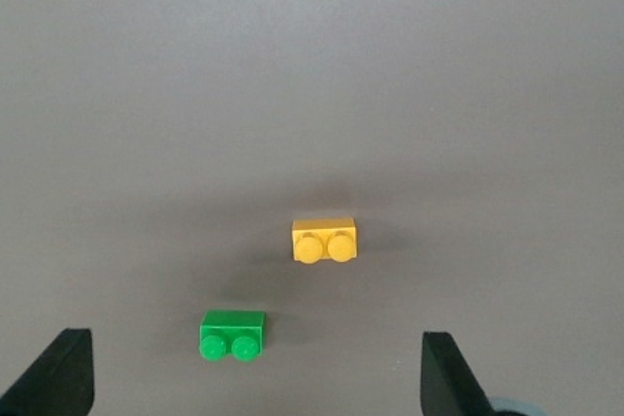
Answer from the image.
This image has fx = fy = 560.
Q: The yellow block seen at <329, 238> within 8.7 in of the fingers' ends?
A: no
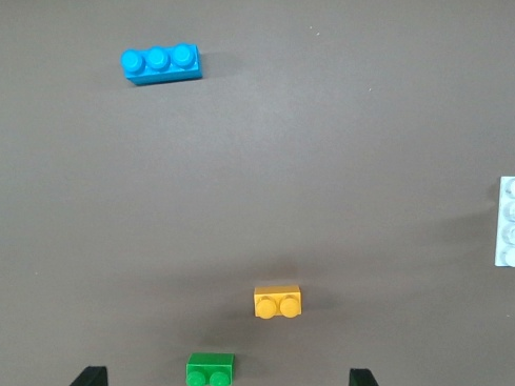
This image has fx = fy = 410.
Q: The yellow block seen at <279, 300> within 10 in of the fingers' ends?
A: no
